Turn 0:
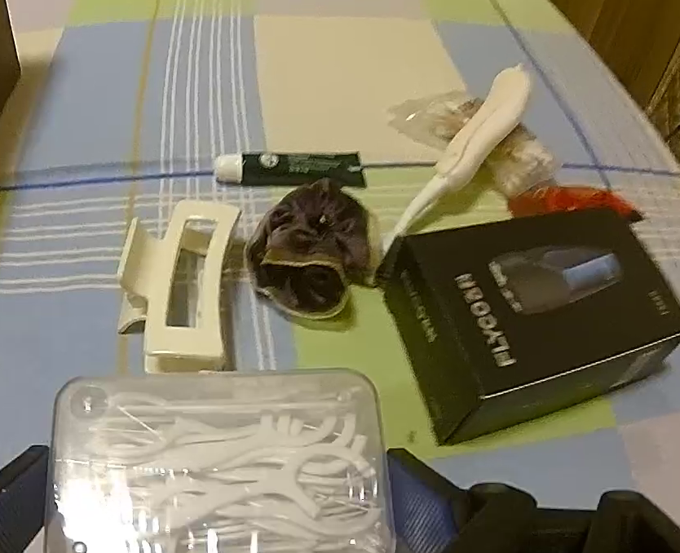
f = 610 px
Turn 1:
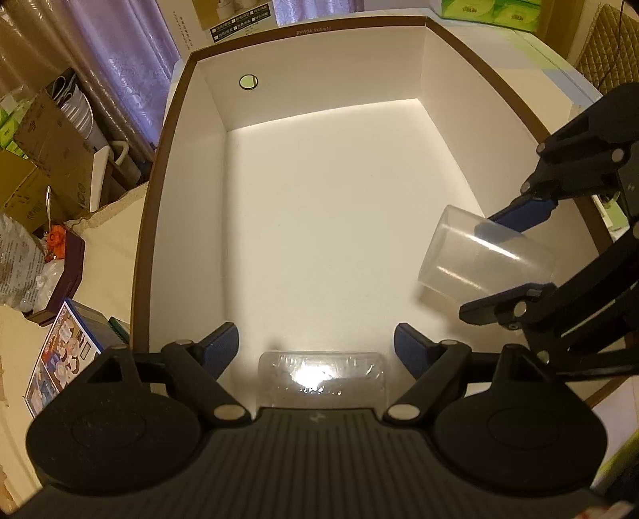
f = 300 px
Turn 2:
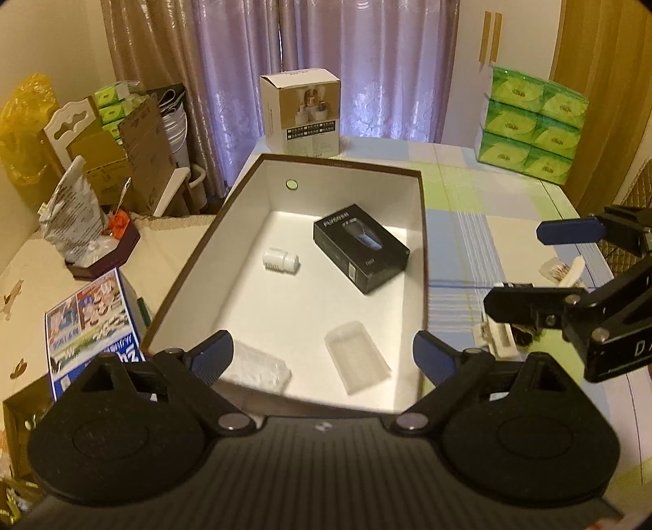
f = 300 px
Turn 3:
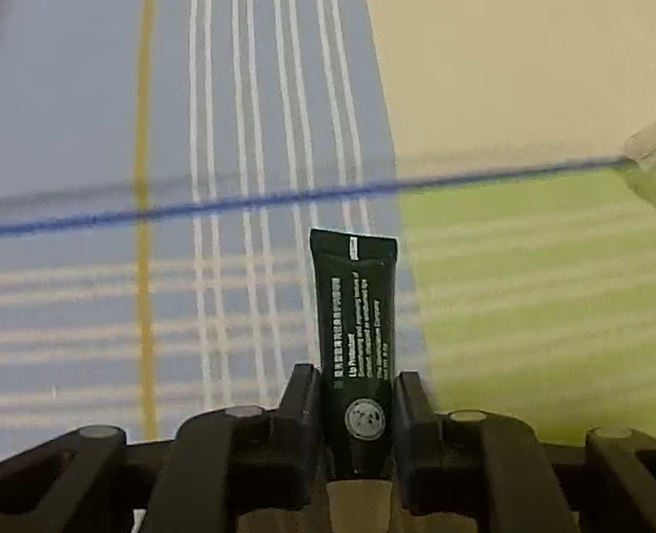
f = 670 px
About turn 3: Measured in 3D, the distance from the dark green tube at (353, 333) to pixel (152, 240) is 2.6 inches.
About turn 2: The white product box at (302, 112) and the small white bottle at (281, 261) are 11.0 inches apart.
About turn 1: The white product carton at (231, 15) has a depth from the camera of 11.1 inches.
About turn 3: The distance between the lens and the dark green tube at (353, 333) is 5.1 inches.
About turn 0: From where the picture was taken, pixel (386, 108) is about 13.8 inches away.
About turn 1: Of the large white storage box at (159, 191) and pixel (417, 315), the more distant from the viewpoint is pixel (417, 315).
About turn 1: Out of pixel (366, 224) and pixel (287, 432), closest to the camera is pixel (287, 432).
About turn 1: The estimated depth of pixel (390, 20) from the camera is 8.2 inches.
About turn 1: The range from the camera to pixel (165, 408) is 2.2 inches.
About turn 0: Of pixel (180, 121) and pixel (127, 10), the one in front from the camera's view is pixel (180, 121).
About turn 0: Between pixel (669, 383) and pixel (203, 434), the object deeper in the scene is pixel (669, 383).
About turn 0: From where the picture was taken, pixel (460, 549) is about 3.1 inches away.
